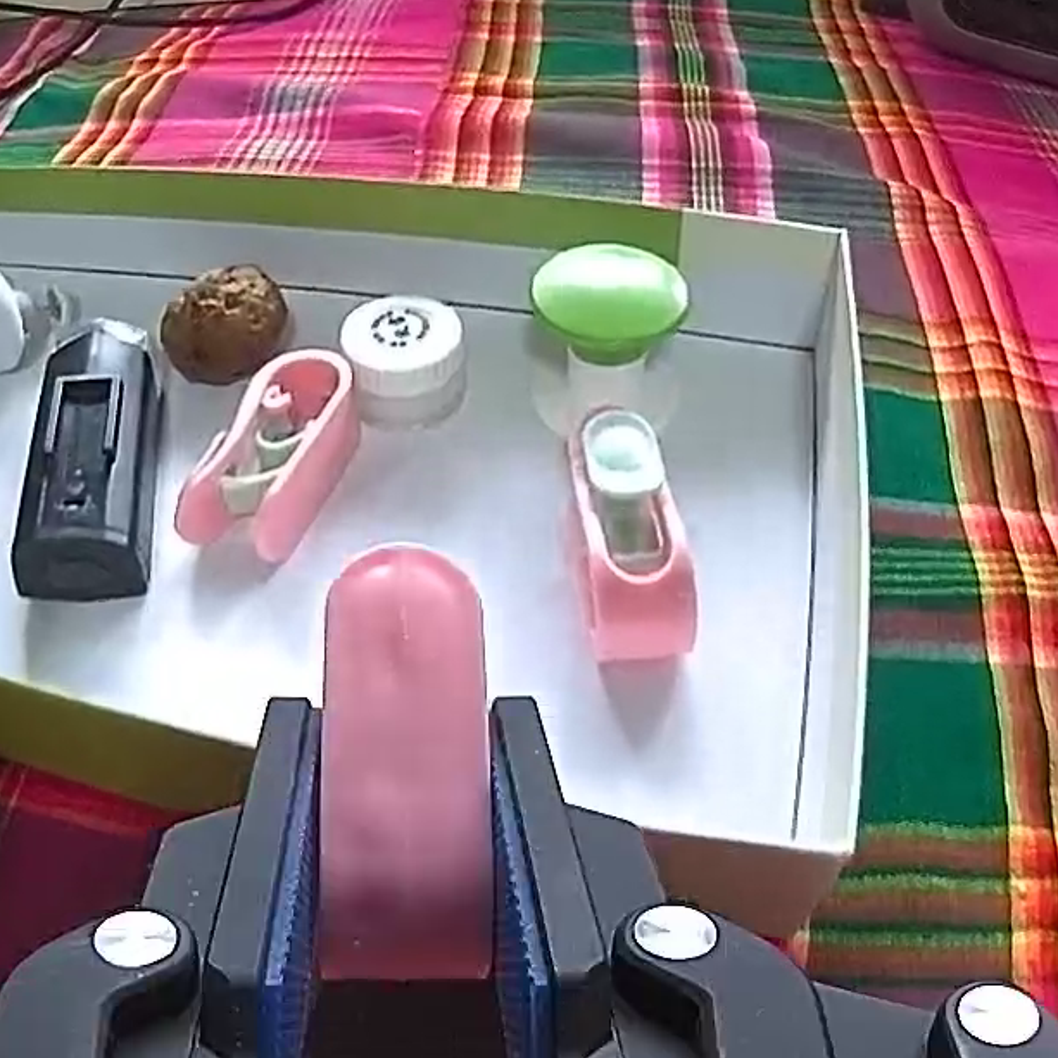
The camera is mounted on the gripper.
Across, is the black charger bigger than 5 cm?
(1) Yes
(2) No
(2)

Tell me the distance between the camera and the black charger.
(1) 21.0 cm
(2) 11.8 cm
(1)

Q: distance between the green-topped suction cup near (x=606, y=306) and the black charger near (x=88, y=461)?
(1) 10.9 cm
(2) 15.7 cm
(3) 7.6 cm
(1)

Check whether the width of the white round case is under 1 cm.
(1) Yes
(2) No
(2)

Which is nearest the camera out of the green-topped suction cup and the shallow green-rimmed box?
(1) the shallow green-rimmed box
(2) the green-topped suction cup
(1)

